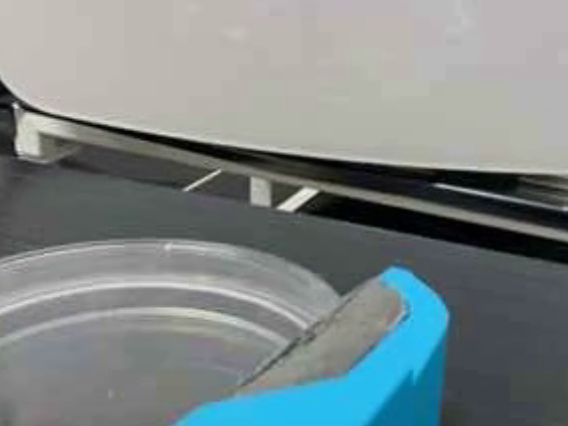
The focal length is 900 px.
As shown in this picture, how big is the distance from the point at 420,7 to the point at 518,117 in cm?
5.3

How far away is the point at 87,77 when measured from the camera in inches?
14.54

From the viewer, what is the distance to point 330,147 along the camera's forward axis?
34.7 cm

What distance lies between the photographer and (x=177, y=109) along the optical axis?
0.36 metres

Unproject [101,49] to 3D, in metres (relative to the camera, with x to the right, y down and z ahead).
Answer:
(-0.071, -0.064, 0.363)

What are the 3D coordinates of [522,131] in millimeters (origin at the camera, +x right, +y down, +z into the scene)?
(86, -29, 320)

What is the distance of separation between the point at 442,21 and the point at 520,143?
53 mm

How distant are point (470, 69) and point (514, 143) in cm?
3.2

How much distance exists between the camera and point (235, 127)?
0.36 m

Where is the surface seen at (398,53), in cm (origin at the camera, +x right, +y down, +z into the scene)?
(4.1, -5.8, 32.4)

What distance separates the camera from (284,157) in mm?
362

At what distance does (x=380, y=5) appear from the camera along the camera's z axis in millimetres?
320

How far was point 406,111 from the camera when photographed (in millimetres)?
332

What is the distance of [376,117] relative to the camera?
336mm

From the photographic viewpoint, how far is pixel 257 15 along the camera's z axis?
336 mm
